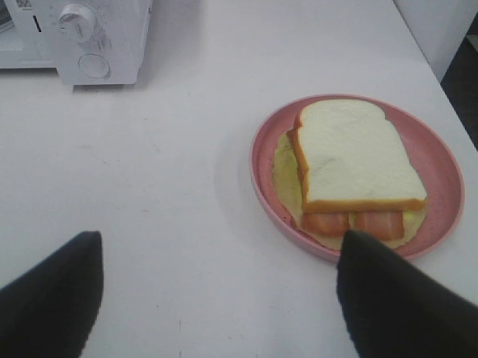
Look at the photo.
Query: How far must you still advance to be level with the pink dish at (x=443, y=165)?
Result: 283 mm.
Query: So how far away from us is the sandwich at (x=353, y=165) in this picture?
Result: 387 mm.
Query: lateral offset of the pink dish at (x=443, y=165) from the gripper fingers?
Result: Right: 231 mm.
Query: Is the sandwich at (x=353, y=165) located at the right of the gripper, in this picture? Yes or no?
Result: Yes.
